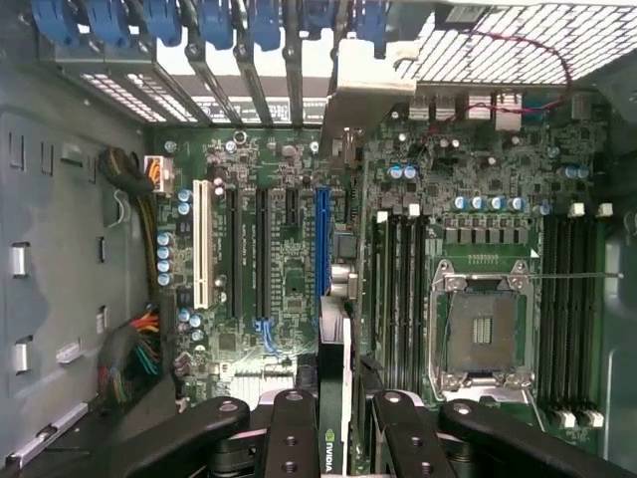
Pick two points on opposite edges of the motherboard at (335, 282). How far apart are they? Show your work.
Real span: about 31.2 cm
Edges: (161, 284), (598, 280)
Apparent span = sqrt((598 - 161)^2 + (284 - 280)^2) = 437 px
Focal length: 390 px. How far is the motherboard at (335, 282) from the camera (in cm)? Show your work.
Distance from the camera = focal length * real span / apparent span = 390 * 31.2 / 437 = 27.8 cm
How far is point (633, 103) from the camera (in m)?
0.217
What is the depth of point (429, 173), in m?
0.277
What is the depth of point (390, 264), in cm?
27.6
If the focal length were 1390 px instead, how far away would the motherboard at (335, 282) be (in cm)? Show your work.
Distance from the camera = focal length * real span / apparent span = 1390 * 31.2 / 437 = 99.2 cm
